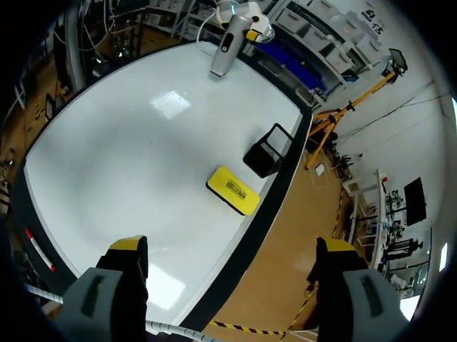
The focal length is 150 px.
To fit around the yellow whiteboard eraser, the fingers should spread 5.2 cm.
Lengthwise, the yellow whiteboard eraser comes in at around 10.9 cm.
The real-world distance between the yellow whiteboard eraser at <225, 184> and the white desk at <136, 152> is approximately 19.4 cm.
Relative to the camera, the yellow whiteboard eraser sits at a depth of 29.0 cm.
